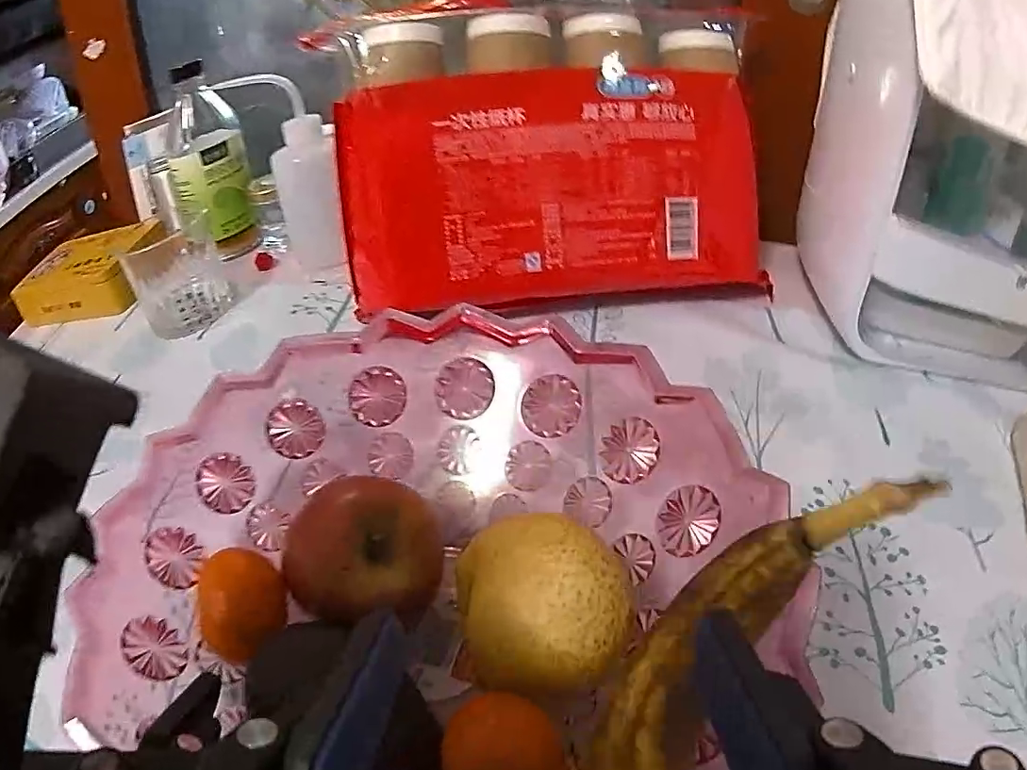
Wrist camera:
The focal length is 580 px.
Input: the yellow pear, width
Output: Around 5.8 cm
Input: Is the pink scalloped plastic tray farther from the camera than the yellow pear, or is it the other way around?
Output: The pink scalloped plastic tray
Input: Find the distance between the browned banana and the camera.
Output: Around 12.8 cm
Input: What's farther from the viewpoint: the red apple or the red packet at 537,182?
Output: The red packet
